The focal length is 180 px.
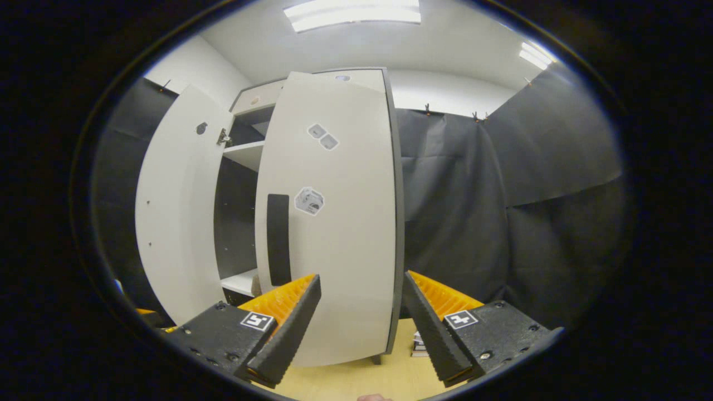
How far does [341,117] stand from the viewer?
33.9 centimetres

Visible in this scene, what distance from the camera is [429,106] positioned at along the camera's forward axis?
3.173ft

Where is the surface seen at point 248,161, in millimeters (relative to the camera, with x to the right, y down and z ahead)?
(-371, -170, 511)

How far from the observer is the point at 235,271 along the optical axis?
46.7cm

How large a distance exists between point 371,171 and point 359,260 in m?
0.194

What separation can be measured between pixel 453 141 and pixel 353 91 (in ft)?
2.658

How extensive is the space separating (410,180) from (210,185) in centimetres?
86.7

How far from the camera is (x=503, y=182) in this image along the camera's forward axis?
80.2 centimetres

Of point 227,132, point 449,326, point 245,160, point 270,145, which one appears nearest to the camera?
point 449,326

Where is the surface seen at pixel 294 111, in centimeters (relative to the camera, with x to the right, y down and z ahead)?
(-12.9, -22.0, 30.6)

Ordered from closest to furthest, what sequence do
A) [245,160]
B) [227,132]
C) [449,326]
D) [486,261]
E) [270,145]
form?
1. [449,326]
2. [270,145]
3. [227,132]
4. [245,160]
5. [486,261]

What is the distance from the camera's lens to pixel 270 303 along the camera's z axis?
0.091 meters

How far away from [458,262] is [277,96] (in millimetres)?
1176

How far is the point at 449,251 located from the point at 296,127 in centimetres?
93.6

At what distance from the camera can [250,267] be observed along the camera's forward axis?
56.3cm

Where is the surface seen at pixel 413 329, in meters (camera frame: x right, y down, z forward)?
(0.257, 0.655, 0.600)

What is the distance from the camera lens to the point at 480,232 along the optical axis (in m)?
0.822

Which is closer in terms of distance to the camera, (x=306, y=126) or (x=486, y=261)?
(x=306, y=126)

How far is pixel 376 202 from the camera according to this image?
33.6cm

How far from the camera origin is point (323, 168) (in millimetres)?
318

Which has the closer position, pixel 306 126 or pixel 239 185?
pixel 306 126

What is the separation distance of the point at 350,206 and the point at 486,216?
0.905 m
